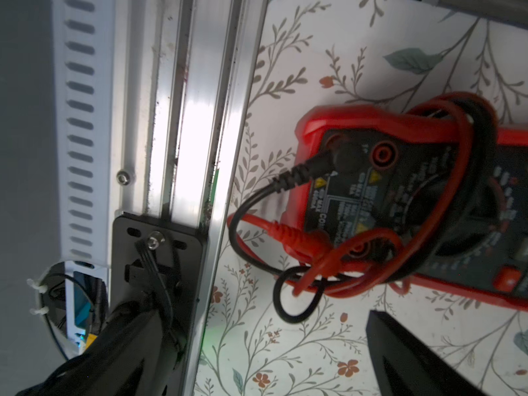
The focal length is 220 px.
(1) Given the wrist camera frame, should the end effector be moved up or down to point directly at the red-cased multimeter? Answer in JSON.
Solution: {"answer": "up"}
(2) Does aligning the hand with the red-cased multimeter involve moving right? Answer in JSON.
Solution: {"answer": true}
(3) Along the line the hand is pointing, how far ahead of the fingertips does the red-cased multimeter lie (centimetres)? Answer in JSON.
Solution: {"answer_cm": 1.5}
